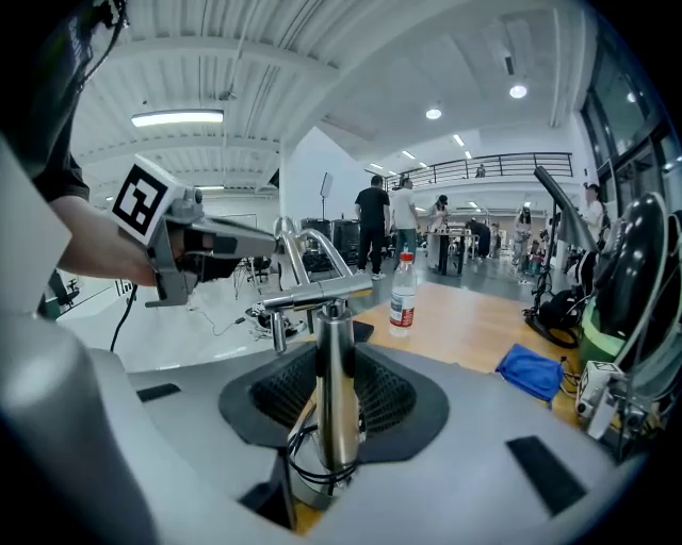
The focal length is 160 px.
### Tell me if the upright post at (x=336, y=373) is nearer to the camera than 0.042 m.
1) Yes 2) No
2)

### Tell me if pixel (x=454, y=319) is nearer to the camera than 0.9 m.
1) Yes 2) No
1)

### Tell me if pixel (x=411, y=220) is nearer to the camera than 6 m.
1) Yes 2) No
1)

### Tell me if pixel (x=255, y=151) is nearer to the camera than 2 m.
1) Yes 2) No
2)

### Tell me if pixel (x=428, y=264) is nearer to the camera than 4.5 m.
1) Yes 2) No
1)

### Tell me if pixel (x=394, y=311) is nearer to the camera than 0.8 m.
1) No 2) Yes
2)

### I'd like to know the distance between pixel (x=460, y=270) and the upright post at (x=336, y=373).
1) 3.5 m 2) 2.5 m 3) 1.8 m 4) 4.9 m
1)

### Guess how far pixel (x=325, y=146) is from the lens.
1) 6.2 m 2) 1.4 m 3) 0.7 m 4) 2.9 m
4)

